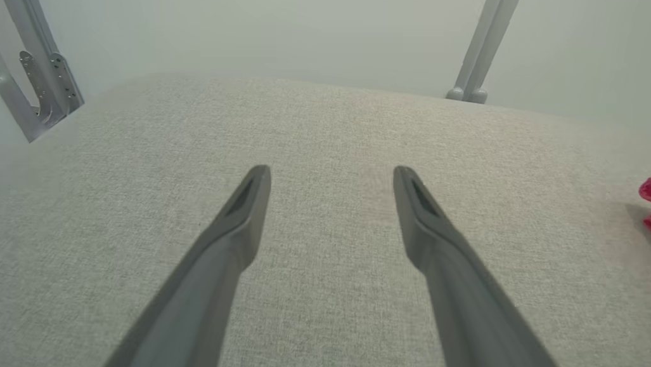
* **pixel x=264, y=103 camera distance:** 0.34 m
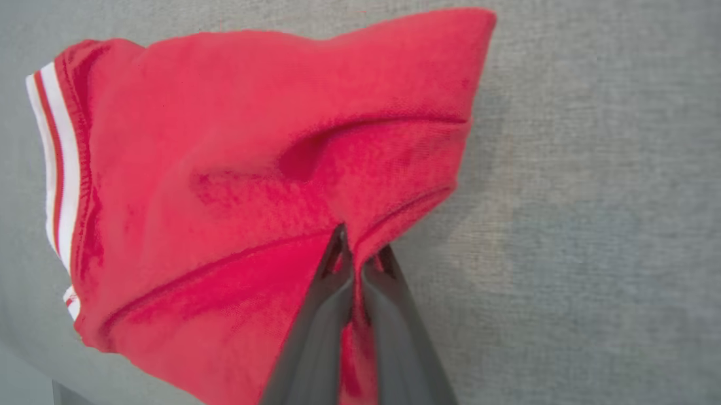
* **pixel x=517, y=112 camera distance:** 0.12 m
